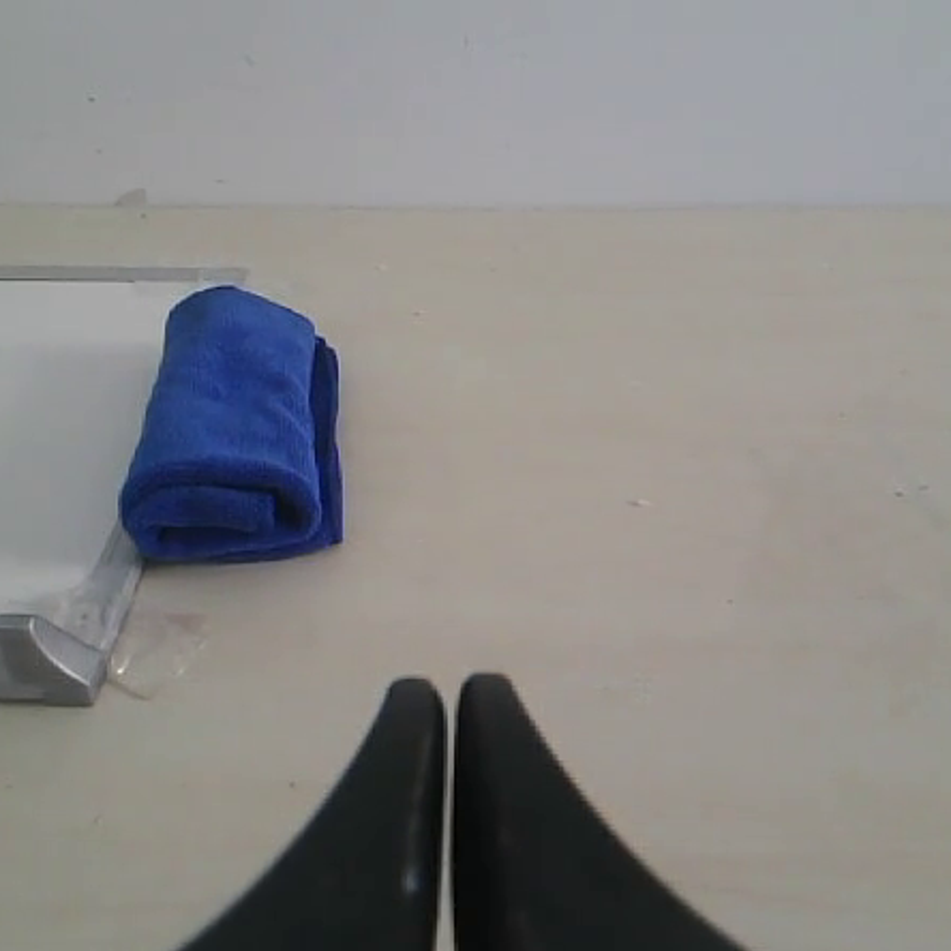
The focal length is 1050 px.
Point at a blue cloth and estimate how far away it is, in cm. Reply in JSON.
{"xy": [234, 476], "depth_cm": 37.5}
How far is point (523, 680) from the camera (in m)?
0.349
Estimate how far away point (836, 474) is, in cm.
43.8
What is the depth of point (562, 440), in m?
0.458
